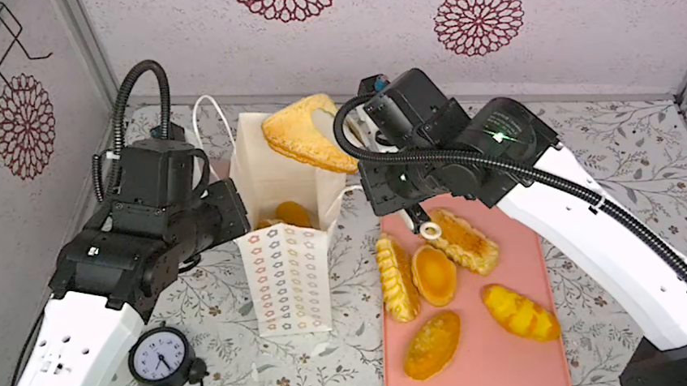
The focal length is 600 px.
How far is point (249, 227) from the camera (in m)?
0.664
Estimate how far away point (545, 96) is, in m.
1.270
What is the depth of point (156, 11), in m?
1.120
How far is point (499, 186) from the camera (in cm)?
49.2
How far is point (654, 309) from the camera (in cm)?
47.0
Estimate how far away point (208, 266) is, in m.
0.996
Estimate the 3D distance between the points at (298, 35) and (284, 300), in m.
0.537
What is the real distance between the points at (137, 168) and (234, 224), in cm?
15.0
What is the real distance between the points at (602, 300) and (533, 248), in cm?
13.2
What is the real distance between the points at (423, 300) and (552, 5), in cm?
59.9
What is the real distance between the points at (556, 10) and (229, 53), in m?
0.636
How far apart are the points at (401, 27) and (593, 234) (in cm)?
75.4
